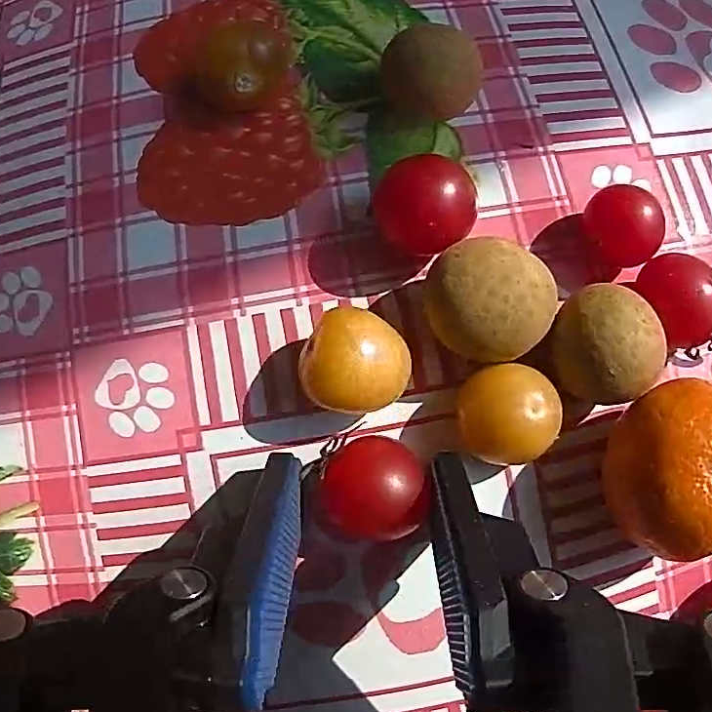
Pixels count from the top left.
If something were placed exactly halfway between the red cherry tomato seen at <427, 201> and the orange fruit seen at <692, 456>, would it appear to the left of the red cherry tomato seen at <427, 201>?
no
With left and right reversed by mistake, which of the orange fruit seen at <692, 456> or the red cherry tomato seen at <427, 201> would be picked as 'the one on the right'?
the red cherry tomato
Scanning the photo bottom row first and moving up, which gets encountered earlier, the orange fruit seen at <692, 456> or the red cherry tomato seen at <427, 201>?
the orange fruit
